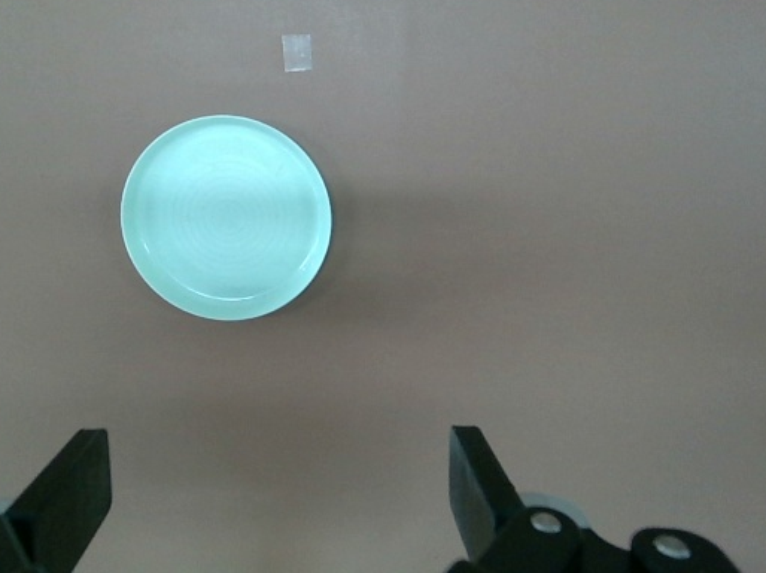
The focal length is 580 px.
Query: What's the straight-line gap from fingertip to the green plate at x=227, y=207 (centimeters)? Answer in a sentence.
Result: Distance is 37.2 cm.
